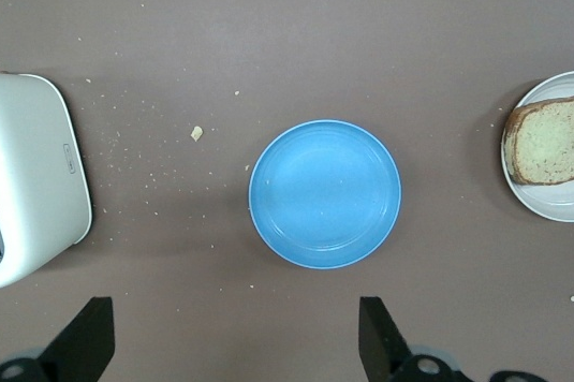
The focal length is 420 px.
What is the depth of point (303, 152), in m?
0.55
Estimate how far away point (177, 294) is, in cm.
58.0
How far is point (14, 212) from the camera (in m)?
0.40
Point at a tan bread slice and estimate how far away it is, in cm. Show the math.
Position in the image: (555, 135)
Endpoints: (550, 100), (562, 183)
Size in the image = sqrt((562 - 550)^2 + (183 - 100)^2) = 84 px
True size ≈ 10.9 cm
Distance from the camera = focal length * true size / size in the image = 420 * 10.9 / 84 = 54.5 cm
